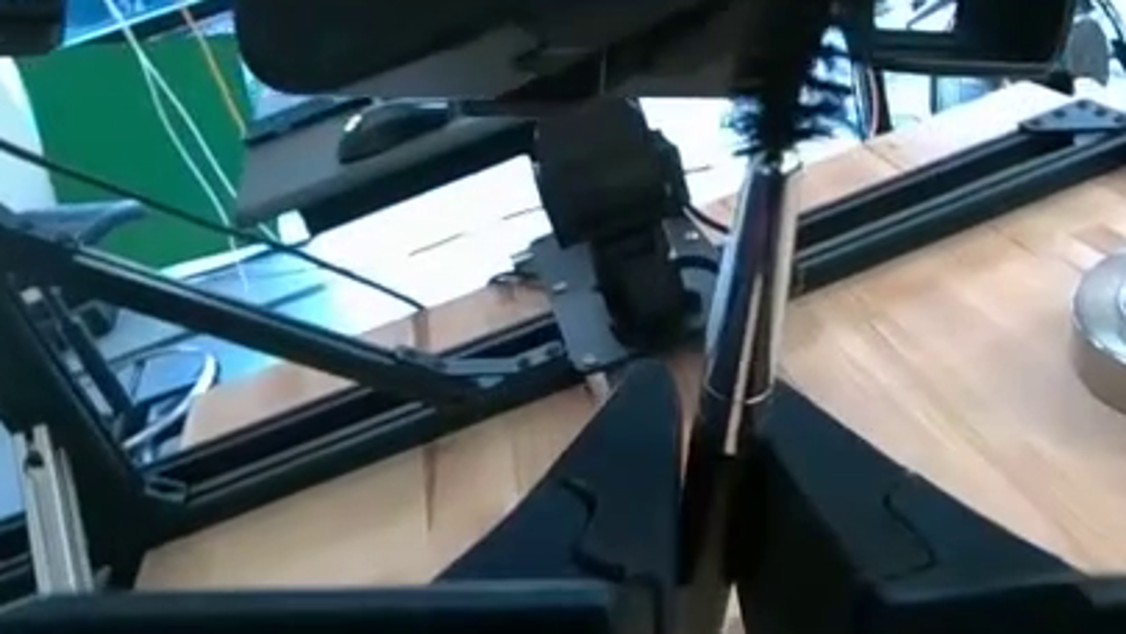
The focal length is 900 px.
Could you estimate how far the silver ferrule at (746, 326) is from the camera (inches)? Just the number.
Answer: 3.4
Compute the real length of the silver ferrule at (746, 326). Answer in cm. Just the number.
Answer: 2.9
